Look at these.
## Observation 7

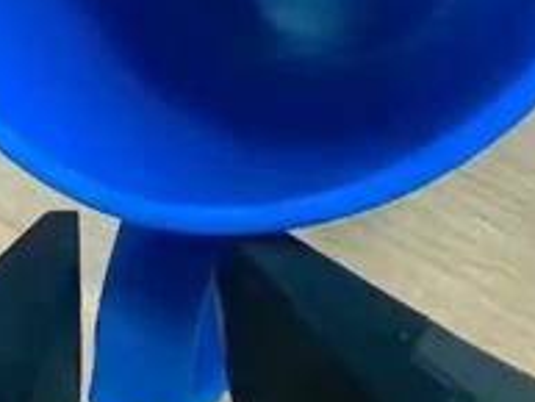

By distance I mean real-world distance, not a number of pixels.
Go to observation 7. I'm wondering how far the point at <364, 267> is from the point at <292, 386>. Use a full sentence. A straight line from the point at <292, 386> to the point at <364, 267> would be 10.7 centimetres long.
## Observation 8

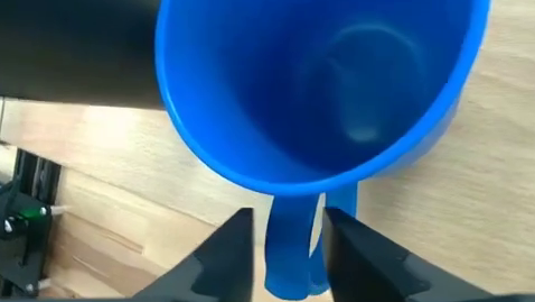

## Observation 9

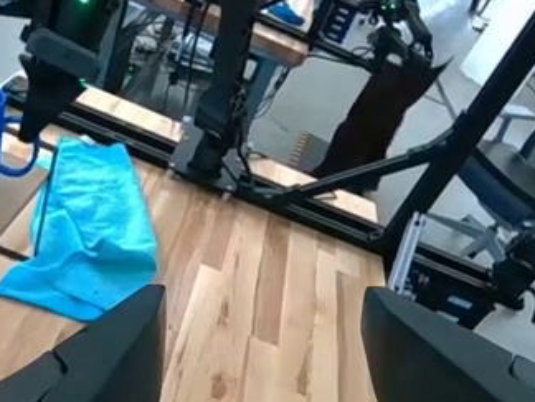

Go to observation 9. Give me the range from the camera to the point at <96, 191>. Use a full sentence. From where the picture was taken, the point at <96, 191> is about 81.2 centimetres away.
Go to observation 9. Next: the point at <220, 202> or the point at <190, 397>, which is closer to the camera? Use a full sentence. Looking at the point at <220, 202> and the point at <190, 397>, what sits nearer the lens is the point at <190, 397>.
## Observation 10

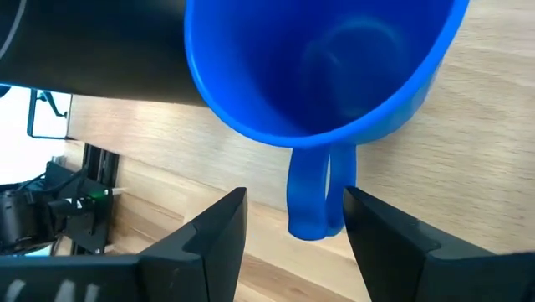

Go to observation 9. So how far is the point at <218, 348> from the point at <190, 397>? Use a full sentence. A string stretched from the point at <218, 348> to the point at <190, 397> would measure 8.7 centimetres.
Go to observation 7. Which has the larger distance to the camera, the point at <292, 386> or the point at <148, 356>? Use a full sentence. Between the point at <148, 356> and the point at <292, 386>, the one that lies farther from the camera is the point at <148, 356>.
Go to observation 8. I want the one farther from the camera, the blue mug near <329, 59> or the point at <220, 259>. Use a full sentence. Of the blue mug near <329, 59> and the point at <220, 259>, the more remote from the camera is the blue mug near <329, 59>.
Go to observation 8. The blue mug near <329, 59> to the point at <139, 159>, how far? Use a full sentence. The point at <139, 159> lies at a distance from the blue mug near <329, 59> of about 13.9 centimetres.
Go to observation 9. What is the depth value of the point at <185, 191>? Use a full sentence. From where the picture was taken, the point at <185, 191> is about 91.9 centimetres away.
